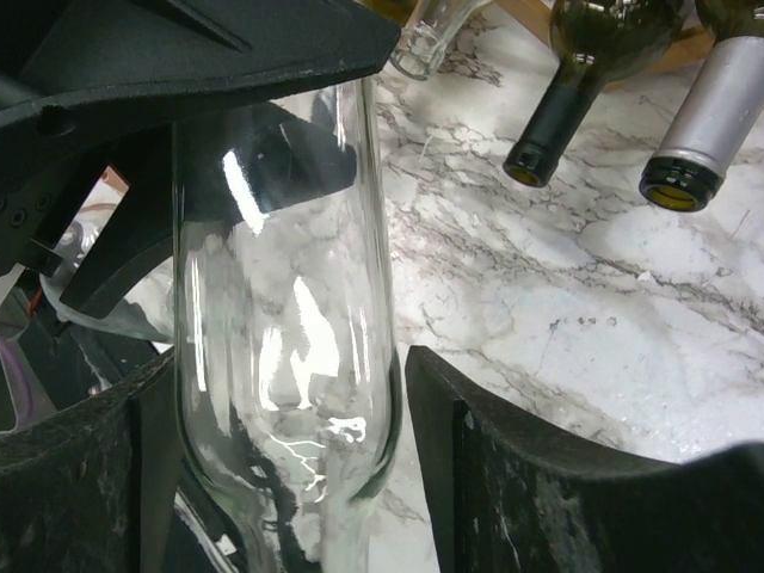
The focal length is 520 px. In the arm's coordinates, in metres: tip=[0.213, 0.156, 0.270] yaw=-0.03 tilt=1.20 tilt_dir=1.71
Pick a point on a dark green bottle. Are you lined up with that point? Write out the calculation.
Dark green bottle: at (611, 35)
Where the gripper would land, going straight down: (303, 355)
Error right in the image: about 0.122 m
Error up in the image: about 0.202 m
Image right, in the arm's axes = (cos(yaw), sin(yaw)) = (cos(-0.03), sin(-0.03)) = (1.000, -0.030)
Image up, in the arm's axes = (-sin(yaw), cos(yaw)) = (0.030, 1.000)
Move = error right * image right + error up * image up = 0.122 * (1.000, -0.030) + 0.202 * (0.030, 1.000) = (0.128, 0.198) m
Goal = tip + move = (0.213, 0.156) + (0.128, 0.198) = (0.341, 0.354) m
Length of the move = sqrt(0.128^2 + 0.198^2) = 0.236 m
Lined up (within 0.02 m)? 0.236 >= 0.02, so no
